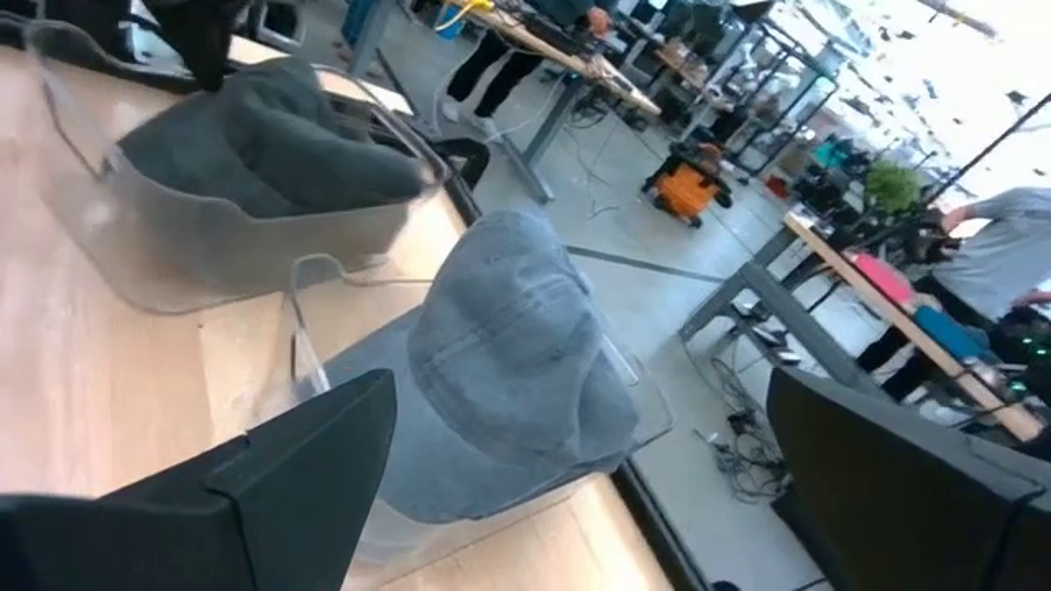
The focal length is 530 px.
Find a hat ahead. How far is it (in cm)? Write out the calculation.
Location: (516, 407)
Edge pixels: (436, 278), (528, 499)
Size in pixels = √((528 - 436)² + (499 - 278)²) = 239 px
True size ≈ 14.4 cm
Distance from the camera = focal length · true size / size in pixels = 530 · 14.4 / 239 = 31.9 cm
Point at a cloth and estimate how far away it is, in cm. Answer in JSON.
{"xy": [253, 146], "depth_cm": 34.6}
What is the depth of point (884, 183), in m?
2.17
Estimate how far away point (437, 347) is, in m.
0.31
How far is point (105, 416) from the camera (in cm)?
28.4
